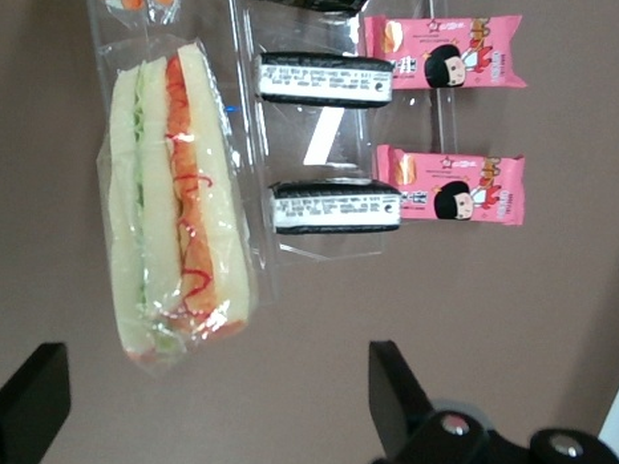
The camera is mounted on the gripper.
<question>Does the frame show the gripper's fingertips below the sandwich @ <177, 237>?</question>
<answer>Yes.</answer>
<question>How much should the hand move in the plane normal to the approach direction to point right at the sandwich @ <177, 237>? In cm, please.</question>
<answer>Left: 2.0cm / up: 2.3cm.</answer>
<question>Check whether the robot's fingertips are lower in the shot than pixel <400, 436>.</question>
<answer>No.</answer>
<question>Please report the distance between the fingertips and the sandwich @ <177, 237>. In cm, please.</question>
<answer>Roughly 5.2cm.</answer>
